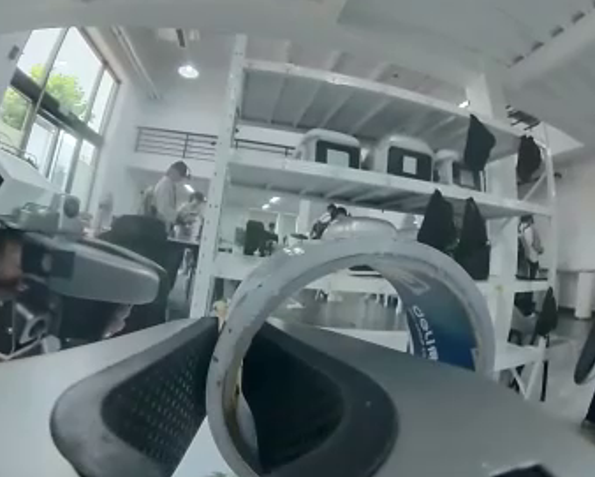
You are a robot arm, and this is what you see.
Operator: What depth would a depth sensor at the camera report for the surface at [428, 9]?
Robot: About 1.46 meters.
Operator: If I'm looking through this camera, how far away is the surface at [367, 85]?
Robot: About 1.05 meters.
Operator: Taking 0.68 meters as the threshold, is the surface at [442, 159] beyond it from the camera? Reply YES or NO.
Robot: YES.
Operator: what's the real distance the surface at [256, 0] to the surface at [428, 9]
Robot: About 1.26 meters.
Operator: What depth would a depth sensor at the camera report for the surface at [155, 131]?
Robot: About 5.65 meters.
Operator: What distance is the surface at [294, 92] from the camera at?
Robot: About 1.13 meters.
